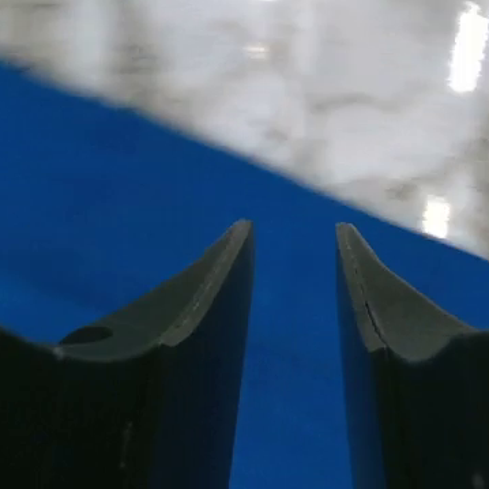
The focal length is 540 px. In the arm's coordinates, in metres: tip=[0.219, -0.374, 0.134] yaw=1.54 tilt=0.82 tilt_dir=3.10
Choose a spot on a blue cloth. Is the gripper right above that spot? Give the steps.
Blue cloth: at (36, 206)
Going straight down, the gripper lands at: (303, 192)
Offset right in the picture ≈ -0.134 m
Offset up in the picture ≈ -0.006 m
Picture right, in the arm's axes = (cos(yaw), sin(yaw)) = (cos(1.54), sin(1.54)) = (0.031, 1.000)
Picture up, in the arm's axes = (-sin(yaw), cos(yaw)) = (-1.000, 0.031)
Move = offset right * picture right + offset up * picture up = -0.134 * (0.031, 1.000) + (-0.006) * (-1.000, 0.031) = (0.002, -0.134) m
New position = tip + move = (0.219, -0.374) + (0.002, -0.134) = (0.221, -0.508) m
Length of the move = sqrt(0.002^2 + (-0.134)^2) = 0.134 m
Lined up (within 0.02 m)? 0.134 >= 0.02, so no
